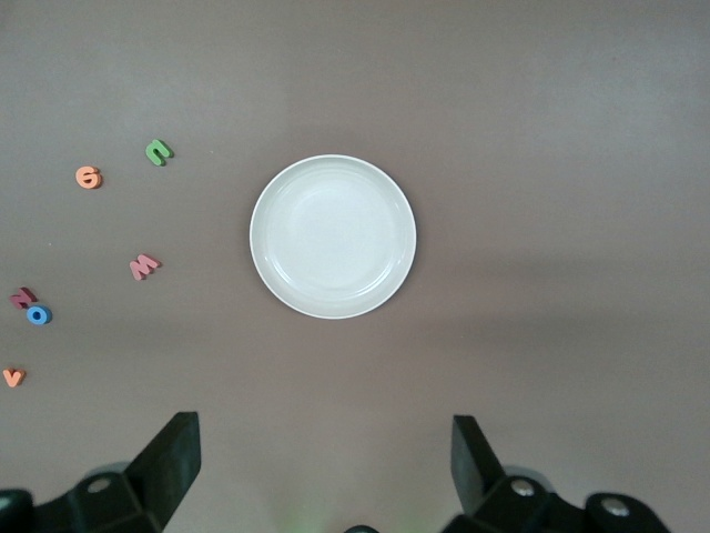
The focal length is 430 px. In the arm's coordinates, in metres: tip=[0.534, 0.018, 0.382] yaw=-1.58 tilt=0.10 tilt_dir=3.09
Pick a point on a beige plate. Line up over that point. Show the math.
Beige plate: pixel (334, 237)
Spot straight below the gripper: (347, 251)
Error right in the image ≈ -0.016 m
Error up in the image ≈ 0.018 m
Image right, in the arm's axes = (cos(yaw), sin(yaw)) = (cos(-1.58), sin(-1.58)) = (-0.009, -1.000)
Image up, in the arm's axes = (-sin(yaw), cos(yaw)) = (1.000, -0.009)
Move = error right × image right + error up × image up = -0.016 × (-0.009, -1.000) + 0.018 × (1.000, -0.009) = (0.018, 0.016) m
Goal = tip + move = (0.534, 0.018) + (0.018, 0.016) = (0.552, 0.034) m
Length of the move = √(0.018² + 0.016²) = 0.024 m
Lined up already (within 0.02 m)? 0.024 ≥ 0.02, so no
